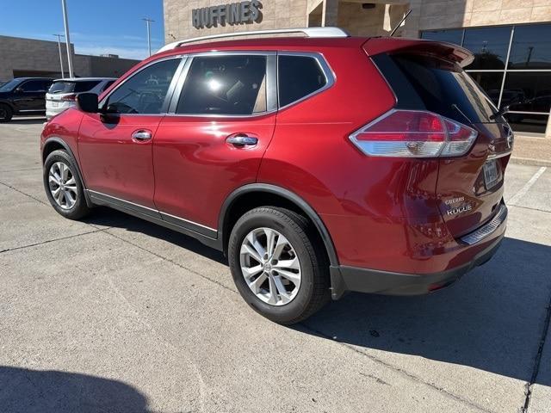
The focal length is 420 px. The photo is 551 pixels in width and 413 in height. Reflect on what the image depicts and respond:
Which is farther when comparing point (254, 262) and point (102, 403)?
point (254, 262)

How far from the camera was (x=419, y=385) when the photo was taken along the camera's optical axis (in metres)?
2.32

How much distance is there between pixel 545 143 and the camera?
13.0 meters

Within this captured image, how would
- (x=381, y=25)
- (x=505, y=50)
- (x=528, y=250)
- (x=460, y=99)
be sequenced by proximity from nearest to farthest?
(x=460, y=99) < (x=528, y=250) < (x=505, y=50) < (x=381, y=25)

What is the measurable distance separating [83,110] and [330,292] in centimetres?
288

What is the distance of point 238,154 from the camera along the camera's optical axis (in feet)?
9.17

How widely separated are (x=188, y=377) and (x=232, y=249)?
3.10 ft

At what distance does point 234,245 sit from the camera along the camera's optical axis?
296cm

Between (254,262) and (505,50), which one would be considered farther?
(505,50)

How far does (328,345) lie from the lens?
266cm

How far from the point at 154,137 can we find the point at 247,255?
1276 millimetres

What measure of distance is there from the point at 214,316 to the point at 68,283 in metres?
1.28

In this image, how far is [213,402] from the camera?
215 cm

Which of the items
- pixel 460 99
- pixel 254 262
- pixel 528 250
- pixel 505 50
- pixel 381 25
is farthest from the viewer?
pixel 381 25

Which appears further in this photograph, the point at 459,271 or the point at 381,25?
the point at 381,25

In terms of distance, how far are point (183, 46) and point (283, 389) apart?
111 inches

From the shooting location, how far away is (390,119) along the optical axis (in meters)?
2.21

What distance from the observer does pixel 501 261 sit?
157 inches

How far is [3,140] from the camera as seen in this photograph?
12.0 meters

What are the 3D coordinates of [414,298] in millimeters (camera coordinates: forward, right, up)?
(3299, 1096, -730)

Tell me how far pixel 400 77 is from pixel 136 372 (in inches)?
86.9

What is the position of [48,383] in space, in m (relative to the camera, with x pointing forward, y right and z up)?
(2.23, -1.21, -0.94)

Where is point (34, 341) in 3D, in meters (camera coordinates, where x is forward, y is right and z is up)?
(2.57, -1.48, -0.83)
